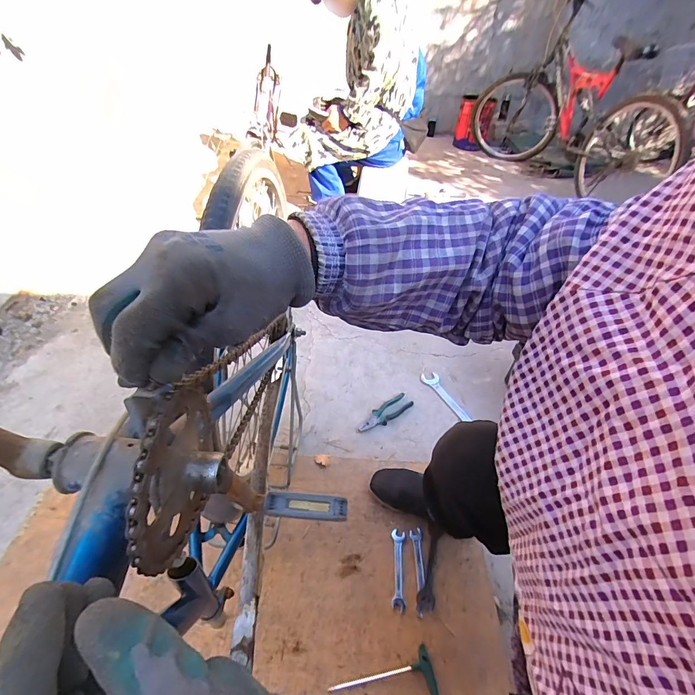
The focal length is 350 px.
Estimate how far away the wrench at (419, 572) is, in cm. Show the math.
Opposite edges: (415, 529), (422, 615)
True size across the view ~ 17.9 cm
Size in pixels = sqrt((422 - 415)**2 + (615 - 529)**2) = 86 px
Distance = focal length * true size / size in pixels = 350 * 17.9 / 86 = 72.8 cm
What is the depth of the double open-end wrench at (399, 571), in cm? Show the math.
Opposite edges: (398, 530), (398, 612)
True size across the view ~ 17.2 cm
Size in pixels = 612 - 530 = 82 px
Distance = focal length * true size / size in pixels = 350 * 17.2 / 82 = 73.4 cm
